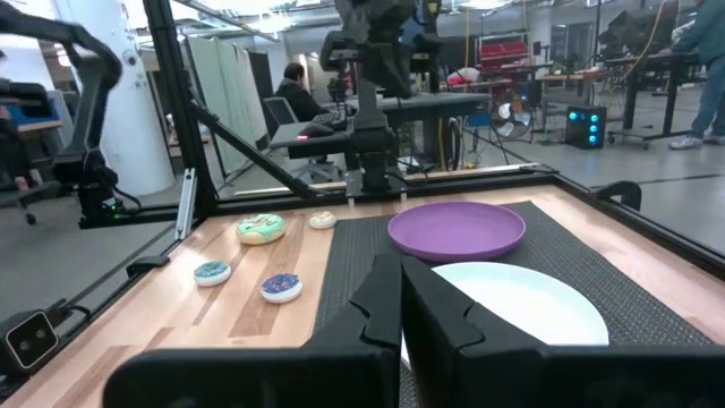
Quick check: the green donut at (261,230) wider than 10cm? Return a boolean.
False
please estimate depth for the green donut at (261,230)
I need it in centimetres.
60.8cm
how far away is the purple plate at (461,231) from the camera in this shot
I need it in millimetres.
559mm
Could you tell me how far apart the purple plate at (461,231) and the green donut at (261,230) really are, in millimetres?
323mm
